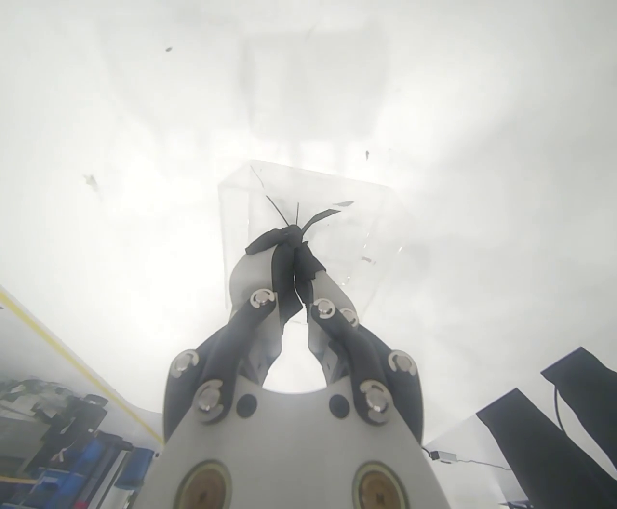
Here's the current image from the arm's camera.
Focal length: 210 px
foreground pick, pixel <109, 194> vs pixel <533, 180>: pixel <533, 180>
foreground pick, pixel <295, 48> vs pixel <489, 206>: pixel <295, 48>
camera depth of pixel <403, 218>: 144mm
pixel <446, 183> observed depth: 128mm
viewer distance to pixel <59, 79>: 119mm
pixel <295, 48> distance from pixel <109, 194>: 159mm
